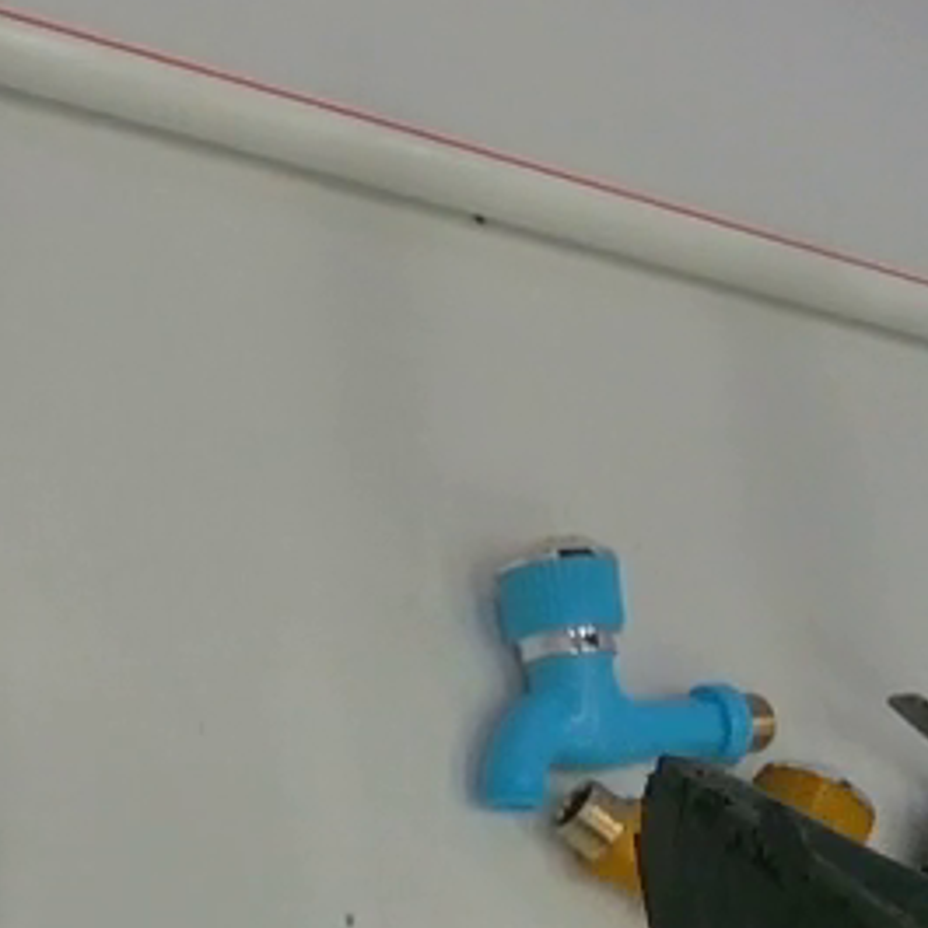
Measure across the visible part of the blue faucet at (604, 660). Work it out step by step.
Actual size ≈ 7.1 cm
Endpoints: (575, 539), (629, 764)
Size in the image = sqrt((629 - 575)^2 + (764 - 539)^2) = 231 px
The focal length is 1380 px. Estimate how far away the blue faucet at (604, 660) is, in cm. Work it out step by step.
Distance = focal length * actual size / size in the image = 1380 * 7.1 / 231 = 42.4 cm
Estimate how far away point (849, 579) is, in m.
0.517
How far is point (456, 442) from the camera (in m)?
0.467
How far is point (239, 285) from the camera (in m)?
0.458
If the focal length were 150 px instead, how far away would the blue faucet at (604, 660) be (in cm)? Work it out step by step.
Distance = focal length * actual size / size in the image = 150 * 7.1 / 231 = 4.6 cm
